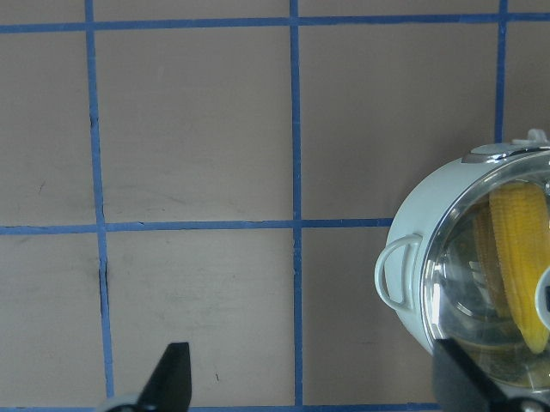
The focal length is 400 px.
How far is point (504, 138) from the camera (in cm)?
47.4
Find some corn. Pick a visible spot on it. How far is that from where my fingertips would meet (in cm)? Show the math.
Where the fingertips would meet: at (308, 349), depth: about 16.0 cm
Corn: at (484, 233), depth: about 44.0 cm
Forward = object depth - fingertip depth = 44.0 - 16.0 = 28.0 cm
Right of the fingertips: about 21.6 cm
Down from the fingertips: about -2.7 cm
Distance = sqrt(forward^2 + right^2 + down^2) = sqrt(28.0^2 + 21.6^2 + (-2.7)^2) = 35.5 cm
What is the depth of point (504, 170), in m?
0.350
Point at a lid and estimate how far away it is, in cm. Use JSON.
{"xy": [487, 253], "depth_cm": 44.5}
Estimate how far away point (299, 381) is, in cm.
50.1
